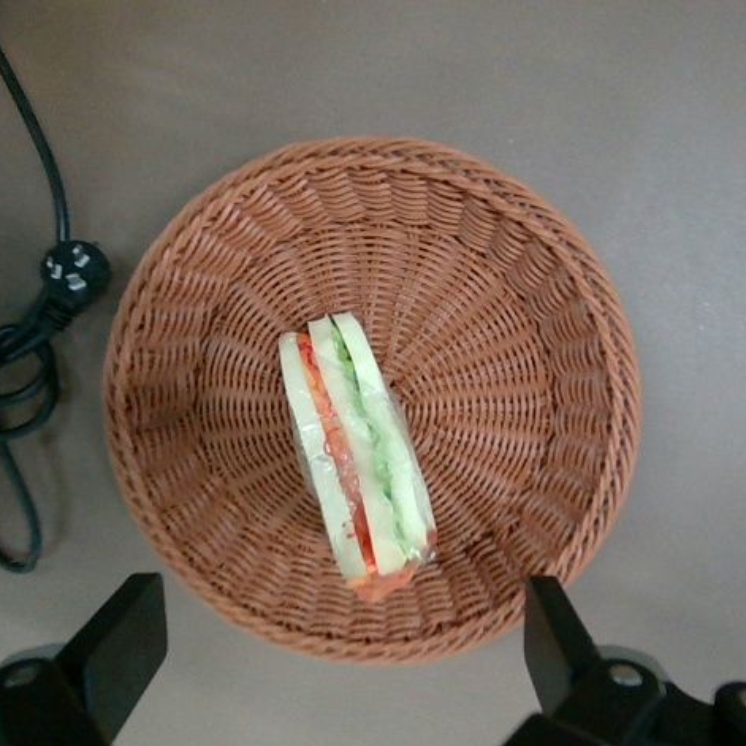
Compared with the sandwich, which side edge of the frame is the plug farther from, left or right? right
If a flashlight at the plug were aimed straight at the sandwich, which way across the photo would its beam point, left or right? right
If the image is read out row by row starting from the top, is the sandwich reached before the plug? no
